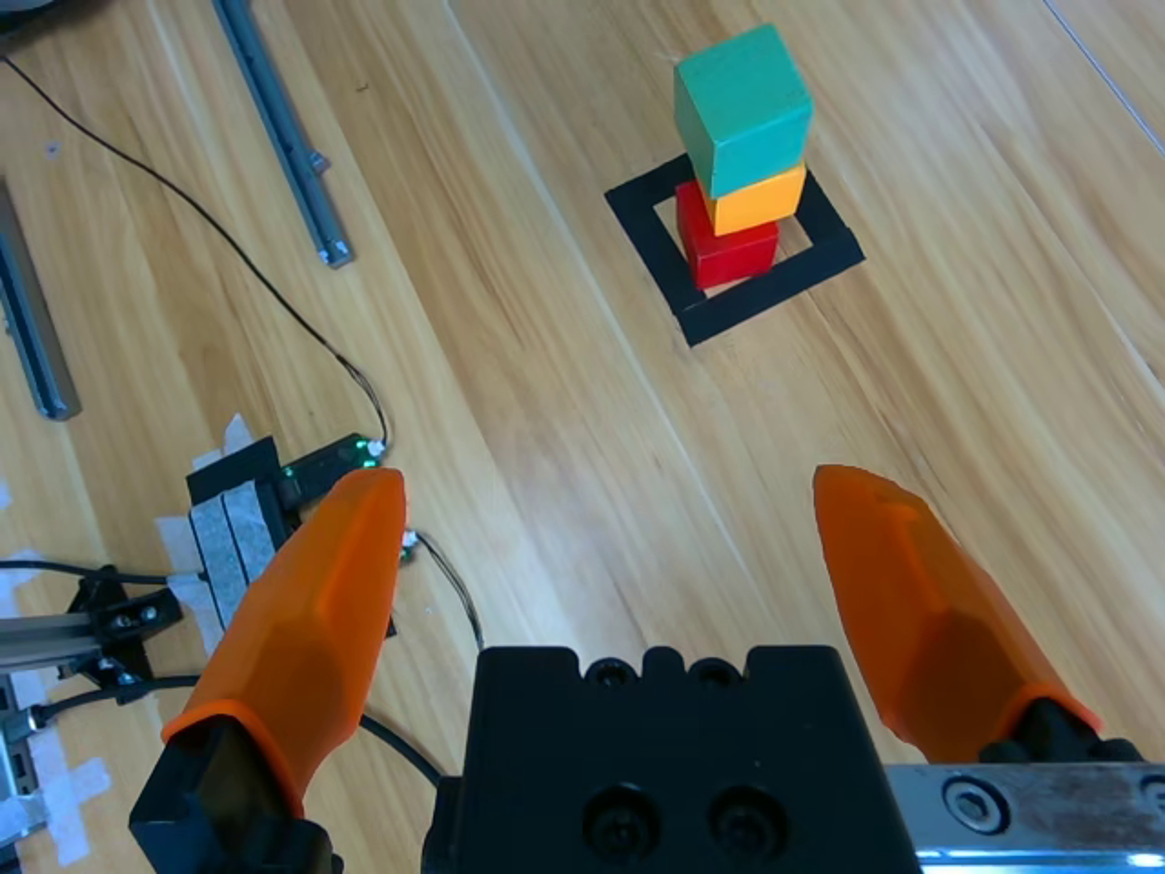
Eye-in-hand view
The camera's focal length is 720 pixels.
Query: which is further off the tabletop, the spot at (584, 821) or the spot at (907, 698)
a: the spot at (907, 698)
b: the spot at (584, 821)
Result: b
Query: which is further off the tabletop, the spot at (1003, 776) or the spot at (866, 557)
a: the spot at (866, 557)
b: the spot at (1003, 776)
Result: b
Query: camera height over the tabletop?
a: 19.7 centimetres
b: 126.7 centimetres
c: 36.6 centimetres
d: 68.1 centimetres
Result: c
